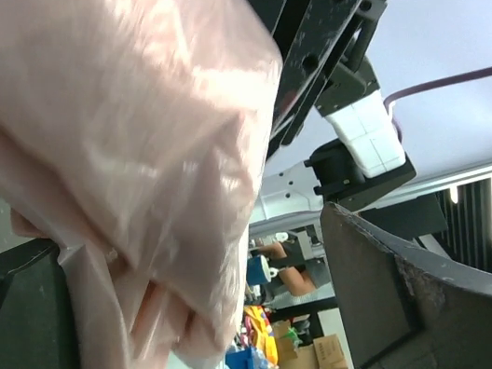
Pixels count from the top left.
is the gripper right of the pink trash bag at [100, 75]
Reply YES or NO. YES
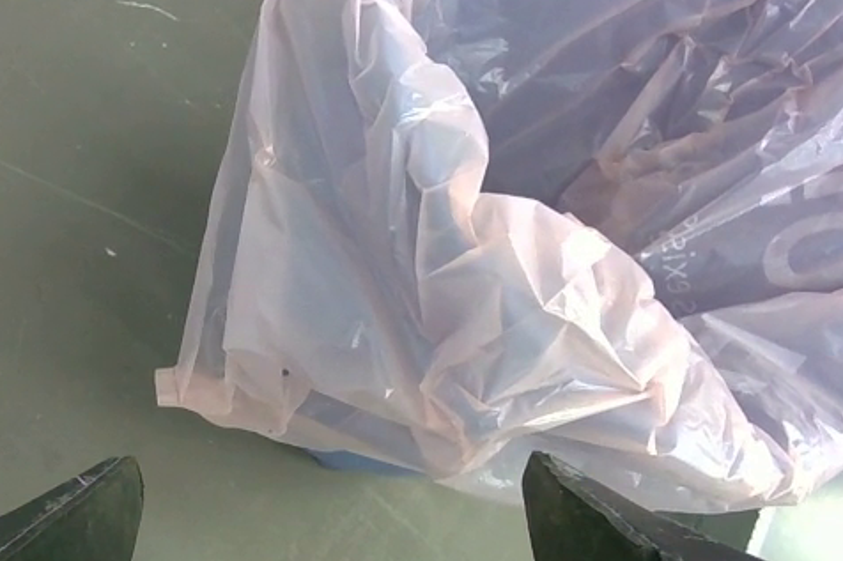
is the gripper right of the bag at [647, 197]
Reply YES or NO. NO
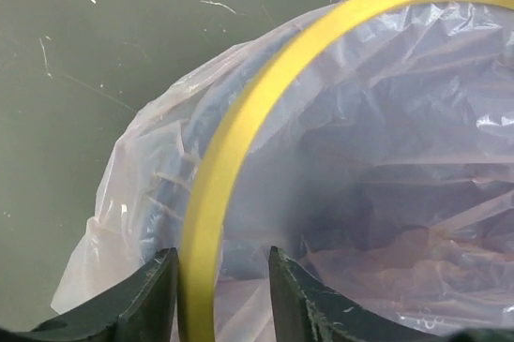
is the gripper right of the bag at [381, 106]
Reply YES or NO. NO
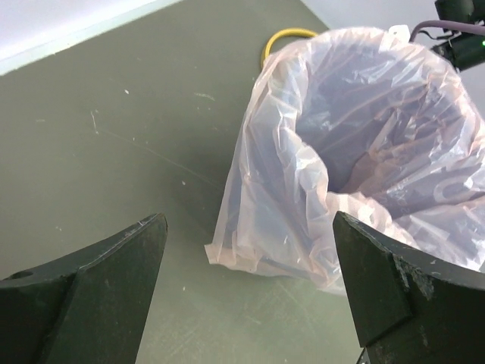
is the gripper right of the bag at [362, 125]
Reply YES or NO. NO
